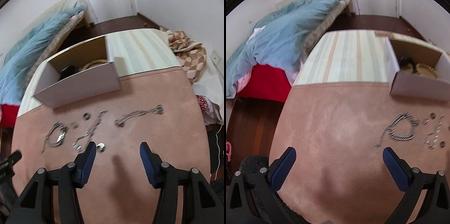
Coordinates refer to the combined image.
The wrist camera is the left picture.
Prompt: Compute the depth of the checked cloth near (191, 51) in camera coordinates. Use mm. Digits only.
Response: 451

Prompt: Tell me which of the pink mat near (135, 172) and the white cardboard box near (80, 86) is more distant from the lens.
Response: white cardboard box

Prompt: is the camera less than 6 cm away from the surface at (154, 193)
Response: no

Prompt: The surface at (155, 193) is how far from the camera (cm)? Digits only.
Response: 11.4

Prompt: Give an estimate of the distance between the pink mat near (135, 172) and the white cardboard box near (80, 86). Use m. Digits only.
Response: 0.170

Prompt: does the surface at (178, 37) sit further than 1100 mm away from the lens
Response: no

